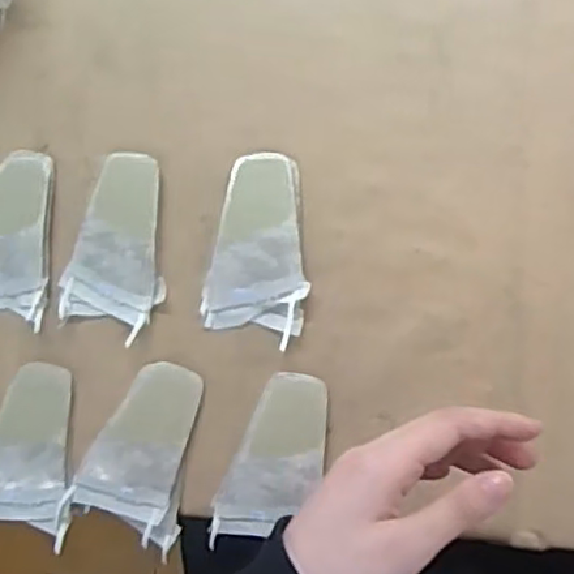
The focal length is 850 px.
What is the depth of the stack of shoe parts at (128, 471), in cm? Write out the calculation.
Edge pixels: (198, 375), (119, 519)
Real size ≈ 9.5 cm
Size in the image = √((198 - 119)² + (519 - 375)²) = 164 px
Depth = focal length · real size / size in the image = 850 · 9.5 / 164 = 49.2 cm
